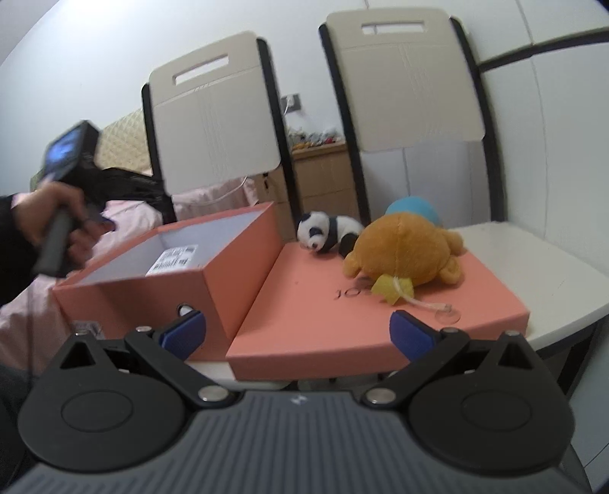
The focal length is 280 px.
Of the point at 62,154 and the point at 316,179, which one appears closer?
the point at 62,154

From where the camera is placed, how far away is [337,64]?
1.597 ft

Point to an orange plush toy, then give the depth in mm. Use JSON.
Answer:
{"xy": [404, 253], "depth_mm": 270}

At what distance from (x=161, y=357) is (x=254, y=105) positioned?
0.57 meters

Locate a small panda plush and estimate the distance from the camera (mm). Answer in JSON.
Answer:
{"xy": [329, 232], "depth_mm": 439}

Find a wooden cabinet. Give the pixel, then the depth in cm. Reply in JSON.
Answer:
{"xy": [324, 179], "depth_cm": 100.7}

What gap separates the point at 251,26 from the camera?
1156 millimetres

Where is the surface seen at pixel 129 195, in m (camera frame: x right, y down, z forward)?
(-0.193, -0.058, 0.286)

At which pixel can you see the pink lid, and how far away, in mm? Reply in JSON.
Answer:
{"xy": [305, 315], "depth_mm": 297}

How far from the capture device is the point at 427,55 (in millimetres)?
456

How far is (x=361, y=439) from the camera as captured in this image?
43 mm

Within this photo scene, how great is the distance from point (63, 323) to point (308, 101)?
1.35 meters

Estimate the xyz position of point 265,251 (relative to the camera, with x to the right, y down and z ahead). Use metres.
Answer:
(-0.048, 0.009, 0.447)

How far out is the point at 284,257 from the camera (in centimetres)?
48.6

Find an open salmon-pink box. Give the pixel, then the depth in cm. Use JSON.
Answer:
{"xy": [244, 262], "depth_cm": 35.5}

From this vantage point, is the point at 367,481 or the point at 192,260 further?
the point at 192,260

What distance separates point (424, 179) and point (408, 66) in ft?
2.45

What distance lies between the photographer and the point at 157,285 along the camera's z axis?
0.26m

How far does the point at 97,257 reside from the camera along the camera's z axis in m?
0.43

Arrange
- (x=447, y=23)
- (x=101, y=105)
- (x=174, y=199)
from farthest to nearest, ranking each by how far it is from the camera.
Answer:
(x=101, y=105)
(x=174, y=199)
(x=447, y=23)

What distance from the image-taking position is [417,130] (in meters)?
0.50

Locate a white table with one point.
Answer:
(541, 274)

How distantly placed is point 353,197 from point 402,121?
53.1 cm
